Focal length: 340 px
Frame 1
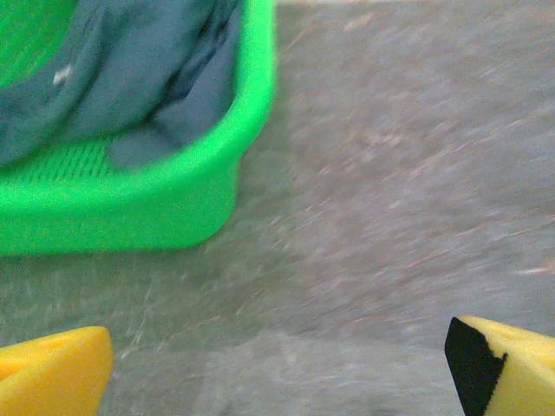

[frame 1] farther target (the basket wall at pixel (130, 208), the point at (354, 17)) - The point at (354, 17)
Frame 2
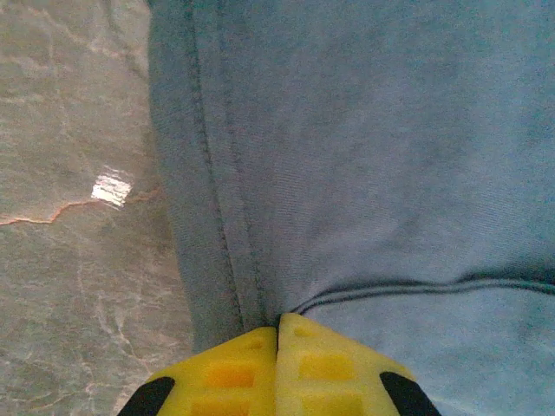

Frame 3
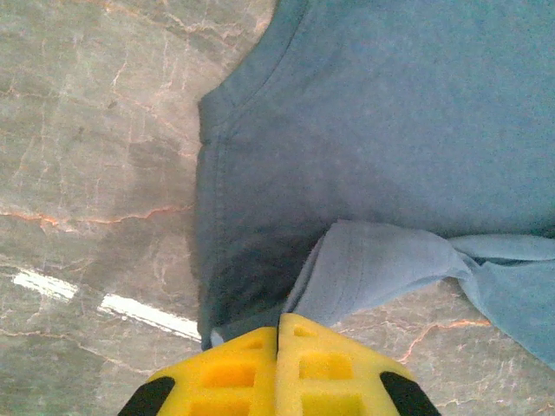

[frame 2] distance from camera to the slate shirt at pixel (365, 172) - 3.6 inches
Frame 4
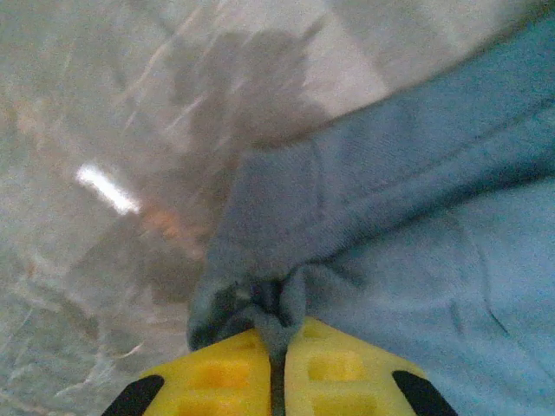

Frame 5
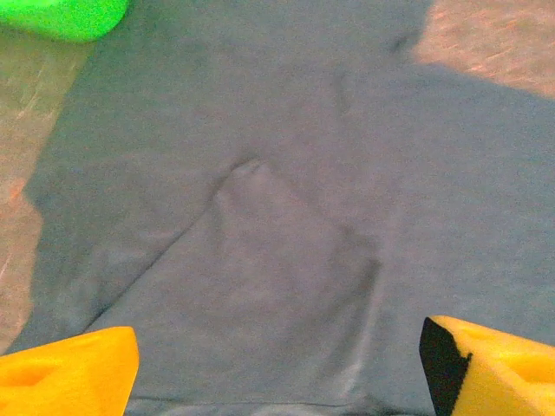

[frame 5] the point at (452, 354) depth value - 3.0 inches
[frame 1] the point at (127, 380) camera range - 6.7 inches
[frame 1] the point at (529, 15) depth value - 12.6 inches
